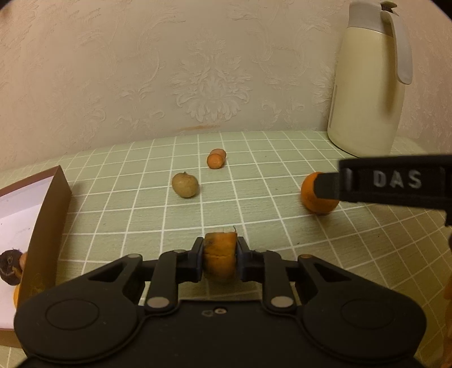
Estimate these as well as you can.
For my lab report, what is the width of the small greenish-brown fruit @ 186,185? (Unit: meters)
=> 0.030 meters or so.
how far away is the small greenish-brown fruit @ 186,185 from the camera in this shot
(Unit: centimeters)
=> 21.0 centimeters, roughly.
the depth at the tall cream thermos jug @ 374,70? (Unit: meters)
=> 0.202 meters from the camera.
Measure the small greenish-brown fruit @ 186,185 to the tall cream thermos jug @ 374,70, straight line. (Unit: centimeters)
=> roughly 30.2 centimeters
